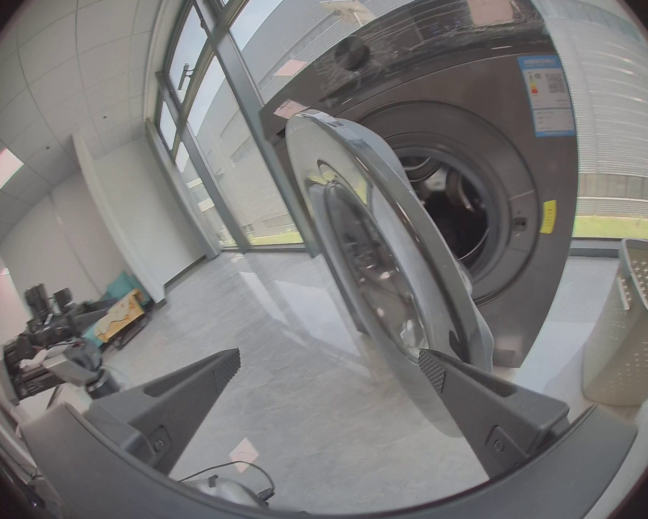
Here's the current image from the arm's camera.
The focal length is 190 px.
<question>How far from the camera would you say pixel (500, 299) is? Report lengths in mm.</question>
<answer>294 millimeters</answer>
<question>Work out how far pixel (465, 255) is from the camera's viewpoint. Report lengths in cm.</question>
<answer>37.2 centimeters</answer>
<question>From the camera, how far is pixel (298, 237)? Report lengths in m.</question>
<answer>1.765 meters</answer>
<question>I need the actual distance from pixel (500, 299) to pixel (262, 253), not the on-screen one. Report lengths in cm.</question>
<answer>223.9 centimeters</answer>
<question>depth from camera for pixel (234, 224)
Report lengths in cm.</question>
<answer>235.9 centimeters</answer>
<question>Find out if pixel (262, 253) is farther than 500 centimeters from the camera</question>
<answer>no</answer>
